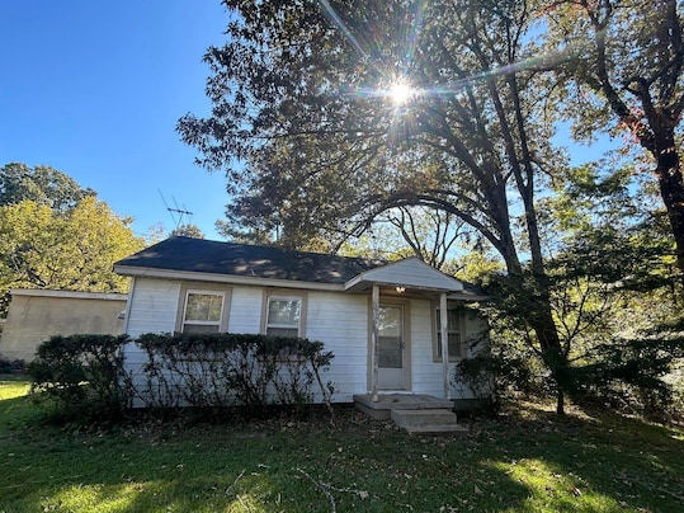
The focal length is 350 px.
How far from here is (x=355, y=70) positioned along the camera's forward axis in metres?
8.86

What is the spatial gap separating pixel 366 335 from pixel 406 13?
7299mm

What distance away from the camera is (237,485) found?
3810mm

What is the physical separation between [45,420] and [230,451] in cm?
349

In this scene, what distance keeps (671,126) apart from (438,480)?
1131 cm

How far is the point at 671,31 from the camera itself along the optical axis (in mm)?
9399

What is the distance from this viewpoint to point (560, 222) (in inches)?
525

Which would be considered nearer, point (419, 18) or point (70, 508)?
point (70, 508)

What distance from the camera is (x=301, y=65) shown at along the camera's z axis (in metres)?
8.99

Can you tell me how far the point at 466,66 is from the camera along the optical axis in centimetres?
1183

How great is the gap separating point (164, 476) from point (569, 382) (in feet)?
24.5

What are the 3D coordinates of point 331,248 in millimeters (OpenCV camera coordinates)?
(-400, -310, 13995)

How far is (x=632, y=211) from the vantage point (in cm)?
1150

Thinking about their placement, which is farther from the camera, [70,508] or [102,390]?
[102,390]

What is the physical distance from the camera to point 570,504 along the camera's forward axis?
3716mm

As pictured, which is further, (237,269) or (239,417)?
(237,269)

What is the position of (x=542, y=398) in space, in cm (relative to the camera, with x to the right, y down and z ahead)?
(557, 394, 951)

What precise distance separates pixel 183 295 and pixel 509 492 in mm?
6718

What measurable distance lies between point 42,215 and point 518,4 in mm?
21946

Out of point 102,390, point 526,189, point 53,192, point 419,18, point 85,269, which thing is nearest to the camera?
point 102,390

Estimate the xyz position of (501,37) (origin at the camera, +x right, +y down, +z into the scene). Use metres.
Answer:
(4.97, -6.78, 11.07)

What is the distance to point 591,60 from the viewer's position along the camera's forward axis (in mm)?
10048

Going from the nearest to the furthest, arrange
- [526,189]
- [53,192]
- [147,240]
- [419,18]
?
[419,18]
[526,189]
[147,240]
[53,192]
